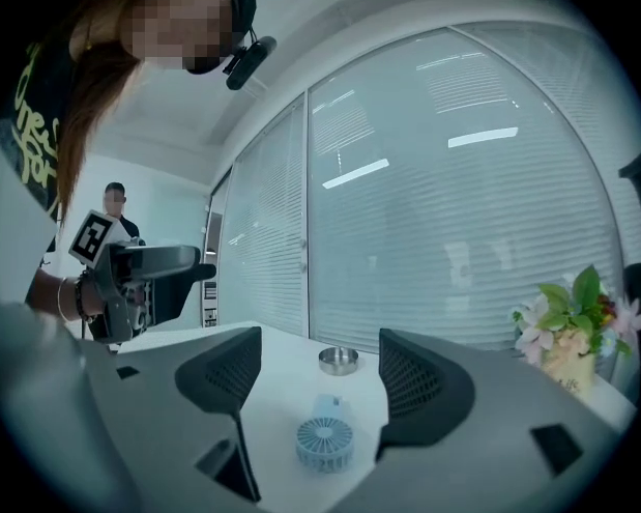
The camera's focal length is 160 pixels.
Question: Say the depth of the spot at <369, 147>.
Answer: Close to 50.3 cm.

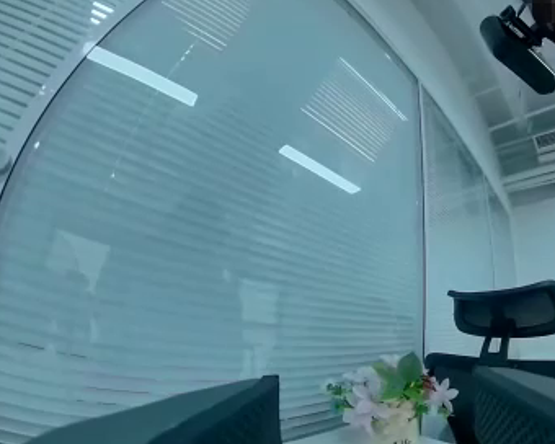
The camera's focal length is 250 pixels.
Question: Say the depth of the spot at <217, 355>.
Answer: Close to 42.2 cm.

